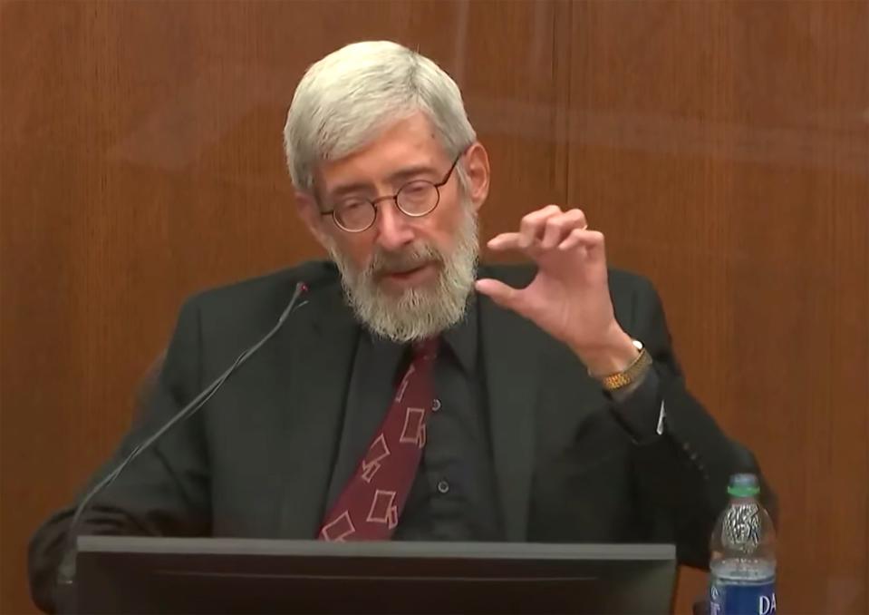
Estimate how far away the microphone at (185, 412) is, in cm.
969.6
